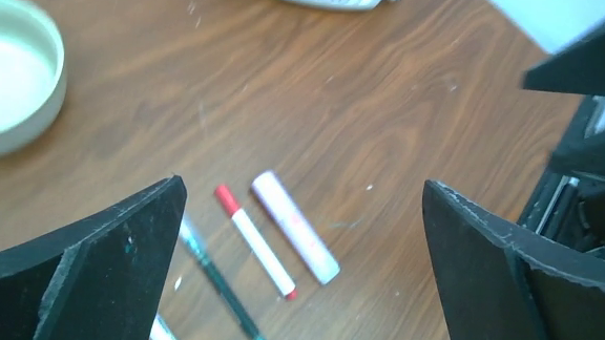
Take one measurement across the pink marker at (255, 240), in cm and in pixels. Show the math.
Actual size ≈ 12.2 cm
Edge pixels: (218, 186), (294, 297)
Apparent size = √((294 − 218)² + (297 − 186)²) = 135 px
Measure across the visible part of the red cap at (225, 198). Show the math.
Actual size ≈ 2.9 cm
Edge pixels: (218, 187), (235, 212)
Apparent size = √((235 − 218)² + (212 − 187)²) = 30 px
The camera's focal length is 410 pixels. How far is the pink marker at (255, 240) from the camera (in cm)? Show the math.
Depth = focal length × actual size / apparent size = 410 × 12.2 / 135 = 37.1 cm
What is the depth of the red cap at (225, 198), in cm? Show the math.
Depth = focal length × actual size / apparent size = 410 × 2.9 / 30 = 39.6 cm
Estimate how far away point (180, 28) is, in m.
0.459
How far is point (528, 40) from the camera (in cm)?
68.2
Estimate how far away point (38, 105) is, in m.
0.311
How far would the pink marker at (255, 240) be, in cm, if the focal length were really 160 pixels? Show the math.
Depth = focal length × actual size / apparent size = 160 × 12.2 / 135 = 14.5 cm
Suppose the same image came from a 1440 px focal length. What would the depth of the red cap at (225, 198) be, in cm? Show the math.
Depth = focal length × actual size / apparent size = 1440 × 2.9 / 30 = 139.2 cm
